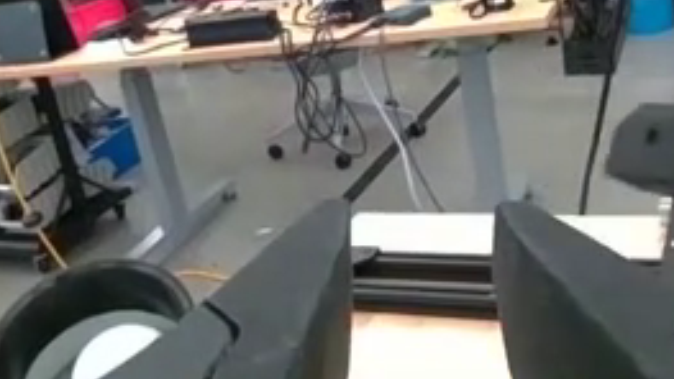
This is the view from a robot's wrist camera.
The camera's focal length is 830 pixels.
[INFO] more remote of pixel (103, 252) and pixel (260, 57): pixel (103, 252)
[INFO] pixel (575, 170) z-depth: 9.6 ft
[INFO] Euclidean distance pixel (124, 203) to pixel (575, 170): 5.8 ft
[INFO] camera range to pixel (278, 6): 8.2 ft
